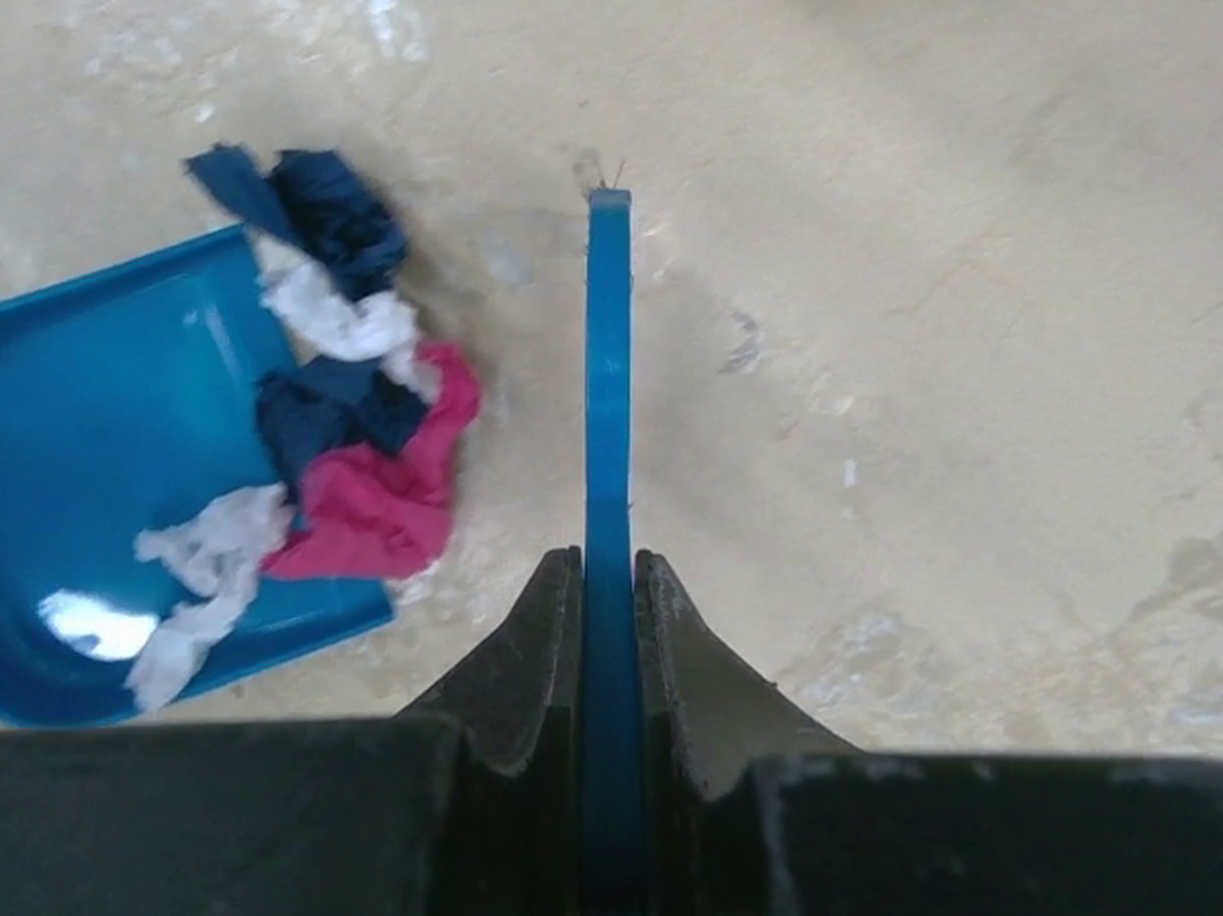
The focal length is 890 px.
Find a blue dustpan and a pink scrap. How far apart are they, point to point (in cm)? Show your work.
Blue dustpan: pixel (39, 428), depth ≈ 25.4 cm
Pink scrap: pixel (377, 499), depth ≈ 25.5 cm
Gap in the image plane ≈ 10.0 cm
Depth gap = 25.5 − 25.4 = 0.1 cm
Straight-line distance = √(gap in the image plane² + depth gap²) = √(10.0² + 0.1²) = 10.0 cm
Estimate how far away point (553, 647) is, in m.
0.101
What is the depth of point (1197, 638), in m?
0.315
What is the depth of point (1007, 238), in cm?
27.2
